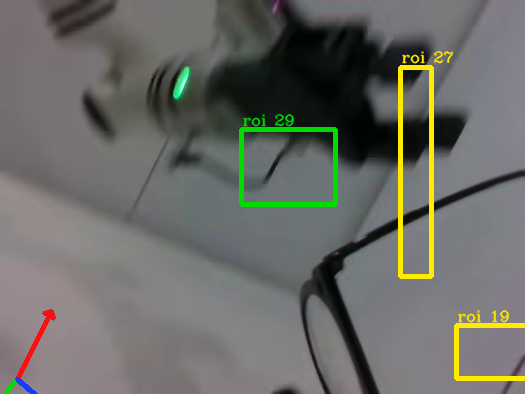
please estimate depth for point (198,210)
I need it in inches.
32.6 inches
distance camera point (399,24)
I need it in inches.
32.4 inches
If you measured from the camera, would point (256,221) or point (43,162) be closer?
point (43,162)
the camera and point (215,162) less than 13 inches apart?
no
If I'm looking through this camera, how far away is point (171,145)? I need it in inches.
30.7 inches
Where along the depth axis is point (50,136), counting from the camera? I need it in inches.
28.8 inches
